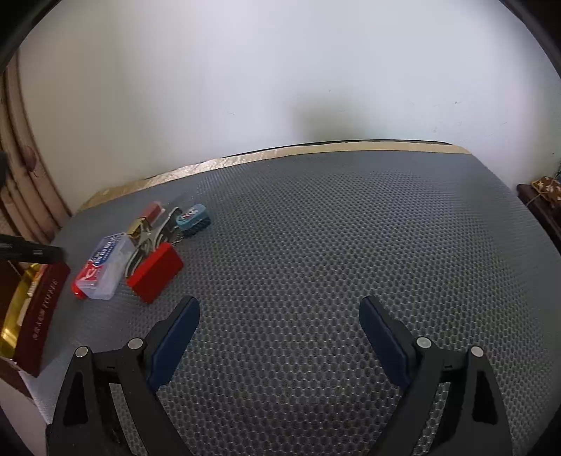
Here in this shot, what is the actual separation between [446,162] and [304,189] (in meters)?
0.27

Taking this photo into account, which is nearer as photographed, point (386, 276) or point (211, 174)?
point (386, 276)

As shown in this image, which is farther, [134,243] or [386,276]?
[134,243]

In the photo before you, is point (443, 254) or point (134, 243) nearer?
point (443, 254)

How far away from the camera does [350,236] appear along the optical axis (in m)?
0.20

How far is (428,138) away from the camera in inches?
14.11

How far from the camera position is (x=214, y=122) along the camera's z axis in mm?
400

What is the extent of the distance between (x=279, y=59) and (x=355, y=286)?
39.7 centimetres

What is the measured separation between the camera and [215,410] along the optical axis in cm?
10.8

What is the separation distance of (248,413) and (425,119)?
54.2 centimetres

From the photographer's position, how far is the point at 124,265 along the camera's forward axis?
0.23 meters

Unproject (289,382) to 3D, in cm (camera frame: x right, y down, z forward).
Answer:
(0.6, 9.4, 11.9)

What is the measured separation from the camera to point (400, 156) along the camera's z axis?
0.31 m

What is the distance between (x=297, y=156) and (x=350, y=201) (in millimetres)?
168

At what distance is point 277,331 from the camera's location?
5.91 inches

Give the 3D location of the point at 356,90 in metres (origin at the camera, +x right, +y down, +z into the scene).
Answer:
(0.147, -0.283, 0.325)

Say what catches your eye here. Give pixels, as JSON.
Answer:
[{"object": "dark red box", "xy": [38, 309]}]

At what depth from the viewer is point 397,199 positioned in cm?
23.0
